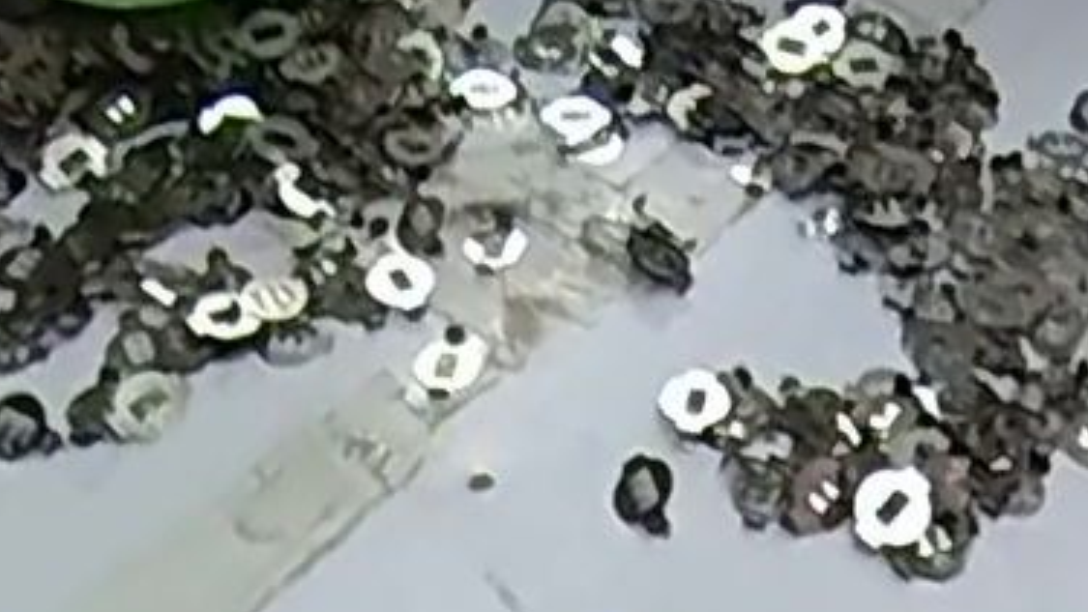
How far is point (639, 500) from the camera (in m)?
0.406
